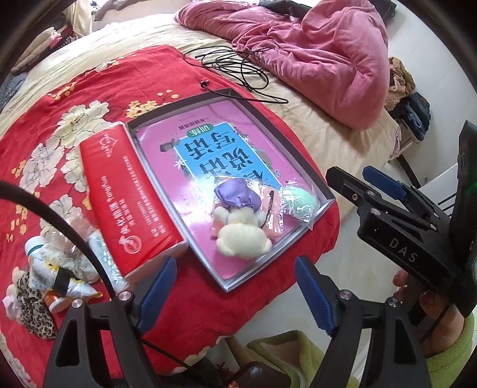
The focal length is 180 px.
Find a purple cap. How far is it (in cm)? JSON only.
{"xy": [237, 195], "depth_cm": 21.8}
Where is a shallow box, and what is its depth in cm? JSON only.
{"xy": [305, 168], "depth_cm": 29.9}
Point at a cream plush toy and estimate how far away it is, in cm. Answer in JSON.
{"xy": [243, 236], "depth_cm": 19.6}
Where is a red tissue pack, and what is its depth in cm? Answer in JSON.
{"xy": [131, 203], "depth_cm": 15.5}
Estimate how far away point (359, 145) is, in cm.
42.4
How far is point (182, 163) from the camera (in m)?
0.272
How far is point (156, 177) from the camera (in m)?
0.255
